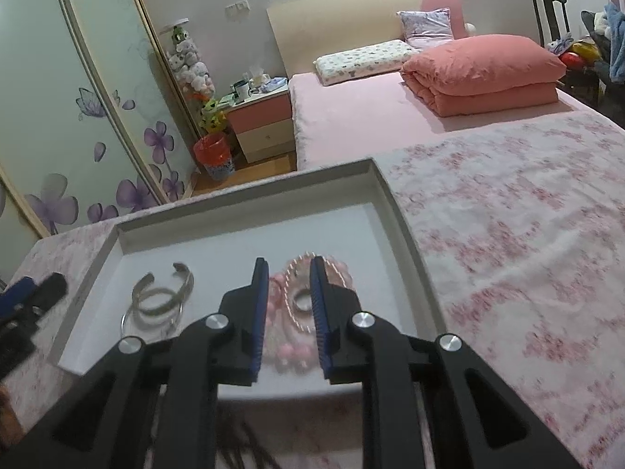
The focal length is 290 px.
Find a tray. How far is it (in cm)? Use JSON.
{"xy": [342, 211], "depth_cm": 27.7}
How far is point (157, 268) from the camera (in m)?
0.289
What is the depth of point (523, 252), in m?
0.168
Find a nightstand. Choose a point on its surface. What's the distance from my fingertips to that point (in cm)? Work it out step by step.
Where the fingertips would meet: pixel (290, 276), depth ≈ 12.9 cm
Nightstand: pixel (259, 120), depth ≈ 193.4 cm
Ahead = object depth − fingertip depth = 193.4 − 12.9 = 180.5 cm
Right of the fingertips ≈ -19.7 cm
Down from the fingertips ≈ -56.4 cm
Straight-line distance = √(ahead² + right² + down²) = √(180.5² + (-19.7)² + (-56.4)²) = 190.1 cm
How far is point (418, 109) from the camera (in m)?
1.098
